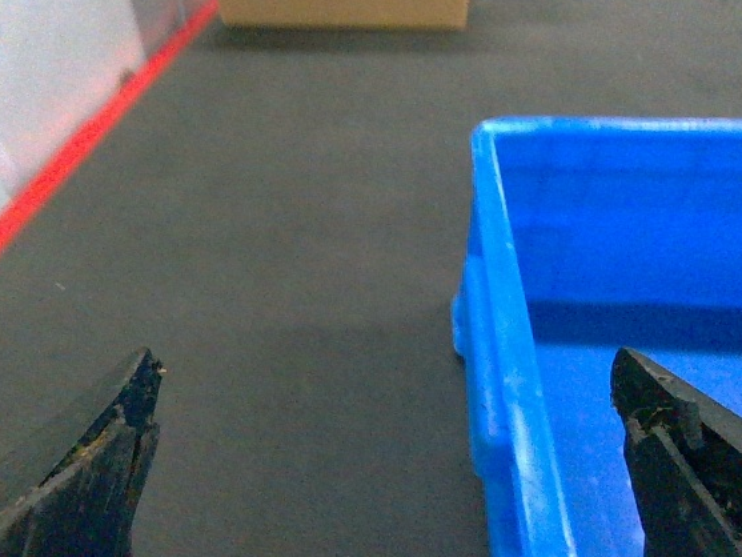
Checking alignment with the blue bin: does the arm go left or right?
Right.

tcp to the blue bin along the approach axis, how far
251mm.

